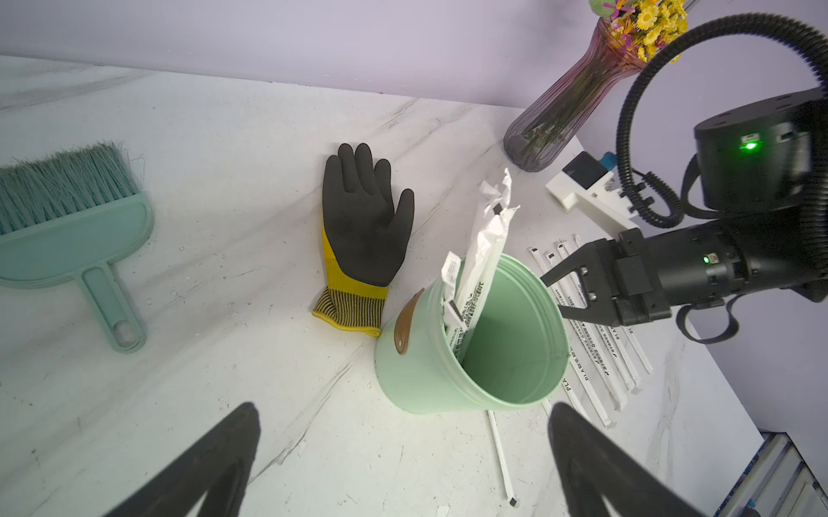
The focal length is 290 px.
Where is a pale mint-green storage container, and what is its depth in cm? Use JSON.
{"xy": [530, 369], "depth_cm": 22.7}
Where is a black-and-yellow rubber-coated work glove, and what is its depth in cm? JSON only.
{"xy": [366, 234], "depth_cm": 35.2}
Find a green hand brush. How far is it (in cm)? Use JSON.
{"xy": [76, 212], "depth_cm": 26.0}
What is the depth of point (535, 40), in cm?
53.5
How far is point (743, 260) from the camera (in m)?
0.21
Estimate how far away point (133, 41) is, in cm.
34.7
